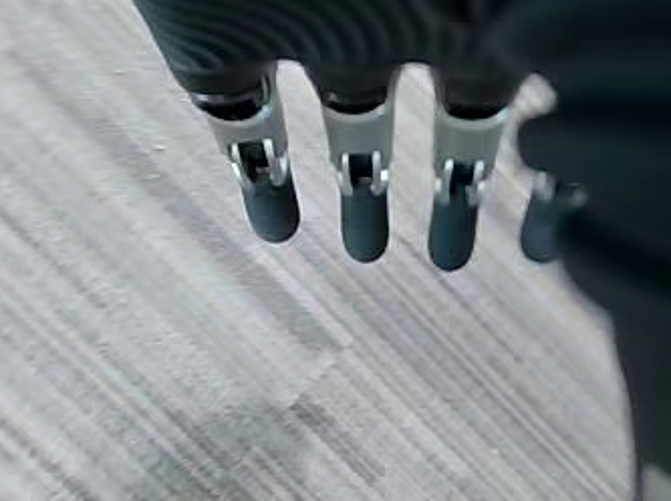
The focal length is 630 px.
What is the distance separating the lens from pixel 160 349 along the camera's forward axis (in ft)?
1.959

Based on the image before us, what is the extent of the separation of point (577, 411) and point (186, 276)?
1.362 feet

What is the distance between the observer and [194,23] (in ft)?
0.334

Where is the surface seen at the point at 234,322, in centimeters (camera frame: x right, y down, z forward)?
(-9.1, 6.9, 61.3)

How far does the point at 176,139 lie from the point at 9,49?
0.152 m

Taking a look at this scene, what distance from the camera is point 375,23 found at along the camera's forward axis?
9.1cm

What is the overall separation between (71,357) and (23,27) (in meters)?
0.301

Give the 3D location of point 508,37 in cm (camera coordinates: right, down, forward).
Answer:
(1.8, -2.2, 6.8)

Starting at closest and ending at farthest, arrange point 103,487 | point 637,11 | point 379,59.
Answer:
point 637,11 → point 379,59 → point 103,487

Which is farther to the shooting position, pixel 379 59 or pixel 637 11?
pixel 379 59

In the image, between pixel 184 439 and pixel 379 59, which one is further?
pixel 184 439

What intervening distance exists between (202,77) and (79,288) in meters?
0.522

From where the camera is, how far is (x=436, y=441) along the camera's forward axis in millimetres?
600

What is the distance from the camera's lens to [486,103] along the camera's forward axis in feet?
0.427

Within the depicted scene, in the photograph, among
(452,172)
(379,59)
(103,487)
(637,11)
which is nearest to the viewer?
(637,11)

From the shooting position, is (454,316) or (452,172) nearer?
(452,172)

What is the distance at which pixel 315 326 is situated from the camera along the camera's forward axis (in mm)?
621

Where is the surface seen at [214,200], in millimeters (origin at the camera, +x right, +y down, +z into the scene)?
(-109, -44, 645)

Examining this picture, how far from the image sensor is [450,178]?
16.4cm

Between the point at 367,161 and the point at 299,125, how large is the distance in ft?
1.667

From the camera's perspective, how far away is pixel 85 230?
0.620 metres

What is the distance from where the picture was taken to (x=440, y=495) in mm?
584

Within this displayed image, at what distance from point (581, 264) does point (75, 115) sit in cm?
64.6
